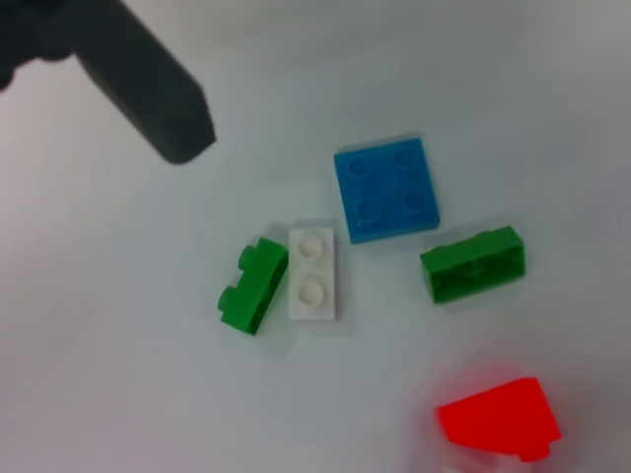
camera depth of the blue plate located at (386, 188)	20.5 cm
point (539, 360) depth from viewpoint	19.7 cm
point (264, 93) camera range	22.9 cm
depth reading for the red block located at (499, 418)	18.1 cm
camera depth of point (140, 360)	20.7 cm
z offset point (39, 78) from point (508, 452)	6.0 cm
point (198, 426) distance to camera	20.0 cm
